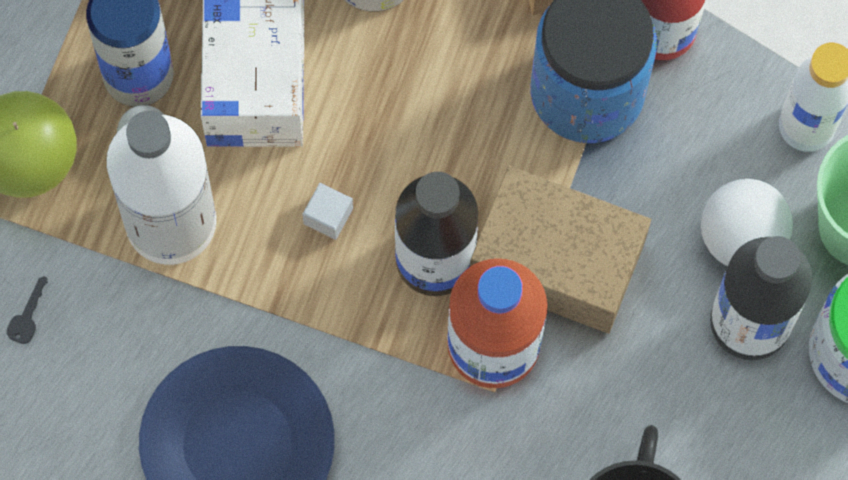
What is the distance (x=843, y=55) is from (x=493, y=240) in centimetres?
28.2

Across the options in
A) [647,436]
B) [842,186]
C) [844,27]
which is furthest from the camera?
[844,27]

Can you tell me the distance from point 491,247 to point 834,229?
9.65 inches

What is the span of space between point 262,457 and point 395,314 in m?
0.144

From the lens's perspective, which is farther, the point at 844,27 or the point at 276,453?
the point at 844,27

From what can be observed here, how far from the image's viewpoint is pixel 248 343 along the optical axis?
2.182 metres

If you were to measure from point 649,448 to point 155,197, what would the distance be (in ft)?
1.259

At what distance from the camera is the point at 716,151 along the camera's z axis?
222.8cm

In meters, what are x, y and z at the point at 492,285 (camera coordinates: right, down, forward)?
(0.047, 0.031, 2.038)

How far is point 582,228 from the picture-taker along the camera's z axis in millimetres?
2147

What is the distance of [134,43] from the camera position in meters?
2.107

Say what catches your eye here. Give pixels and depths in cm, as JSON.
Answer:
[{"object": "can", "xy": [131, 49], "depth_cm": 211.2}, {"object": "block", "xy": [327, 211], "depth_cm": 218.1}]

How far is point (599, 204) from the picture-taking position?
215.2 cm

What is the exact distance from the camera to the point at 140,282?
219.5cm

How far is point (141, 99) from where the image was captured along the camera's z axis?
2.213 m

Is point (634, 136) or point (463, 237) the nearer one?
point (463, 237)

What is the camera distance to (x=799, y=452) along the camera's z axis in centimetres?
216.2

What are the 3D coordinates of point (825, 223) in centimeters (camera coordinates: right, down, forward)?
(28.8, -1.2, 213.7)
